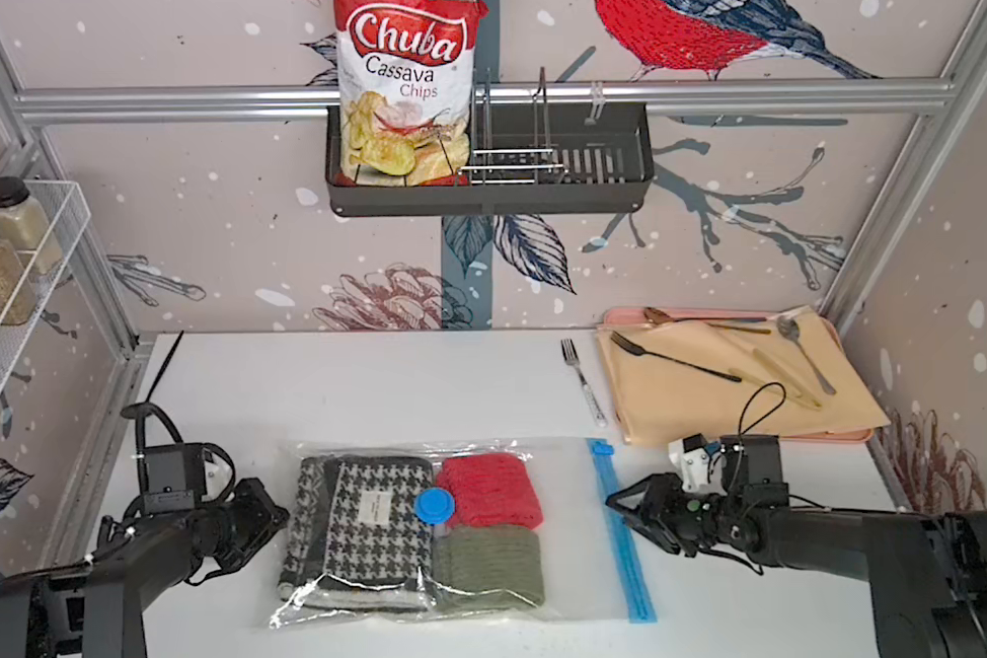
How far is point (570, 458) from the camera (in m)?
1.06
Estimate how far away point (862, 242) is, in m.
1.14
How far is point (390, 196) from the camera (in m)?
0.91
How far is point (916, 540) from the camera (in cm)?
52.7
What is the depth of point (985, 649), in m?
0.47
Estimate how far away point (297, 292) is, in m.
1.24
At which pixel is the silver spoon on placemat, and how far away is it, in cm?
(787, 325), 123.0 cm
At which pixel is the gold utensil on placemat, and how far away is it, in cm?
(778, 372), 117.8 cm
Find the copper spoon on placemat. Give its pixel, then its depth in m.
(654, 316), 1.241 m
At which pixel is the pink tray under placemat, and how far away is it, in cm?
(610, 317), 126.7 cm
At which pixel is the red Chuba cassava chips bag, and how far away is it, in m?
(404, 30), 0.797 m
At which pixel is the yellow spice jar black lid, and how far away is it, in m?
(15, 219), 0.819 m
